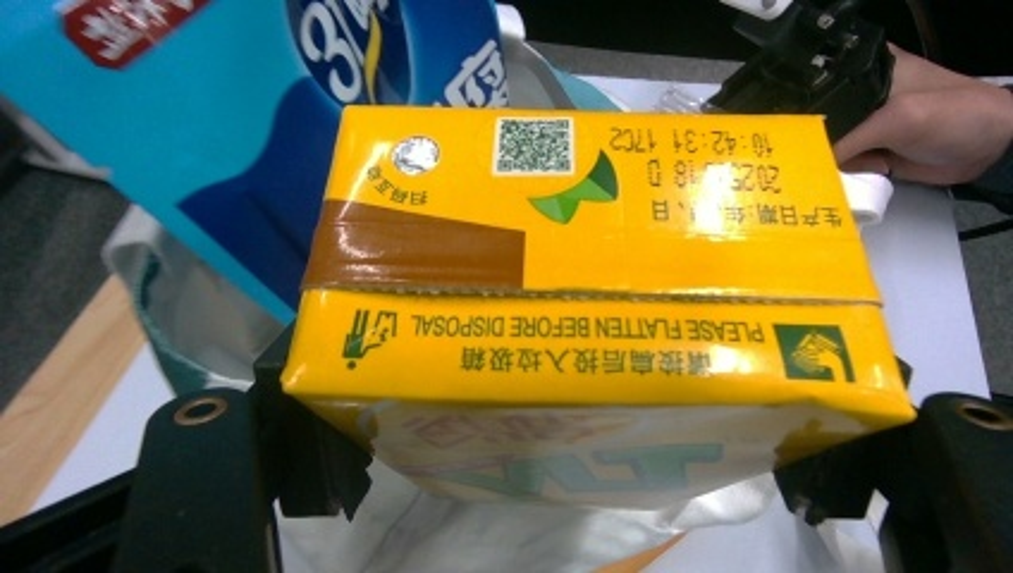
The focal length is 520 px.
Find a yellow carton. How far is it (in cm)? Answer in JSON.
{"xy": [593, 337], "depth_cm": 6.4}
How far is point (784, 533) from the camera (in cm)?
24.8
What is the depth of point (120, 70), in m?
0.103
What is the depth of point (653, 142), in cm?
7.6
